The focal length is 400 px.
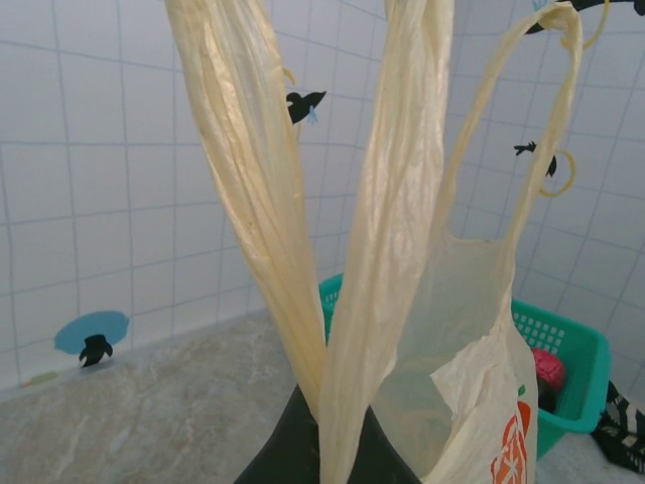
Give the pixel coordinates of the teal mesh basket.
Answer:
(568, 343)

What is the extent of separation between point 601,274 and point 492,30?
18.82 inches

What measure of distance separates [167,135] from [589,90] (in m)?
0.659

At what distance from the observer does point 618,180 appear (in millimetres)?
627

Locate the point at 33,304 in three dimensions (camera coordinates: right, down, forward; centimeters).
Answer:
(-34.0, 7.1, 46.2)

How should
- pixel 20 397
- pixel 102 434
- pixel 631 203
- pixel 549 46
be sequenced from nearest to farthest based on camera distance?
1. pixel 102 434
2. pixel 20 397
3. pixel 631 203
4. pixel 549 46

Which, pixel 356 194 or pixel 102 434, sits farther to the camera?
pixel 356 194

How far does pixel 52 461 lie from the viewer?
374 millimetres

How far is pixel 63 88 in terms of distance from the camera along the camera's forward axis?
41.8cm

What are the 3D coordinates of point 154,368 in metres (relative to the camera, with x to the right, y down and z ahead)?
(-0.218, 0.163, 0.514)

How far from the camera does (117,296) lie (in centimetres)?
53.2

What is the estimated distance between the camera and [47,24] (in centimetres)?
39.2

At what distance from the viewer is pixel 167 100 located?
497mm

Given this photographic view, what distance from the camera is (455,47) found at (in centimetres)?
77.7

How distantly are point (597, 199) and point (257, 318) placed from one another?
1.972ft

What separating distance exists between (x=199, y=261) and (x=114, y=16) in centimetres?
33.1

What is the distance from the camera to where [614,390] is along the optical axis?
55.2cm

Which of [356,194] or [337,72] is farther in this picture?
[356,194]
